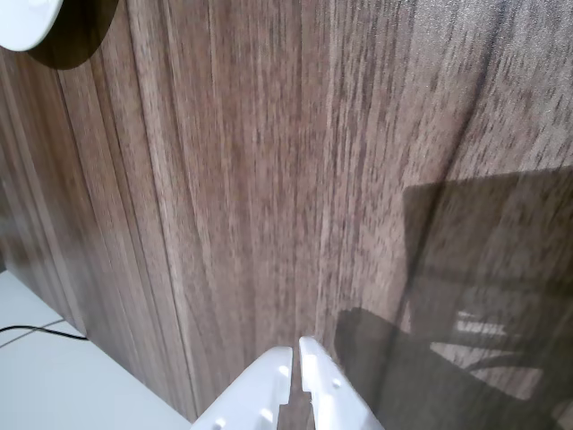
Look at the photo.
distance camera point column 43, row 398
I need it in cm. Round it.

I'd estimate 33 centimeters.

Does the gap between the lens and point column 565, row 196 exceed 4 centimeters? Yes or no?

yes

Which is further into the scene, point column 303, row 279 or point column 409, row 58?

Point column 303, row 279 is farther.

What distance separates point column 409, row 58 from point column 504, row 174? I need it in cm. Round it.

Around 4 centimeters.

